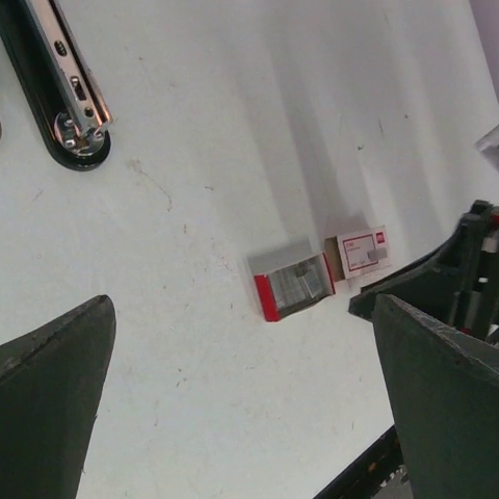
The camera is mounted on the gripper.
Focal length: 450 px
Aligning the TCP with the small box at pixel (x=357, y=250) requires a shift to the right.
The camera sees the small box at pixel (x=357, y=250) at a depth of 382 mm.
